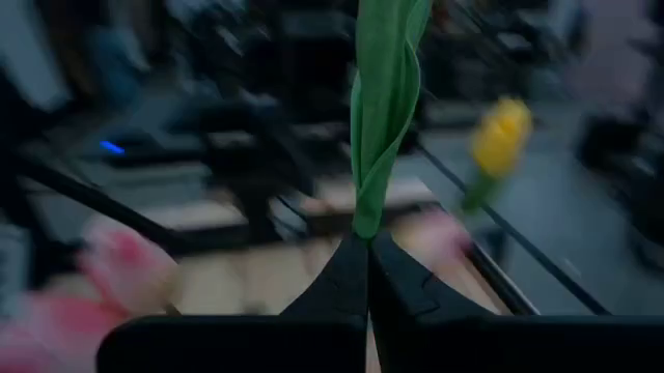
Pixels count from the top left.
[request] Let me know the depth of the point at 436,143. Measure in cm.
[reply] 318.6 cm.
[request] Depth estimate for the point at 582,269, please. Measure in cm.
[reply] 171.2 cm.
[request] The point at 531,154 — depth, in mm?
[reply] 2901 mm.
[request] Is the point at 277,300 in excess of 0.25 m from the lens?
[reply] Yep.
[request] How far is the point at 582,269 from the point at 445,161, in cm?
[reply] 135.4 cm.
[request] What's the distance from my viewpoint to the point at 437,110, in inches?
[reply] 157.6 in.
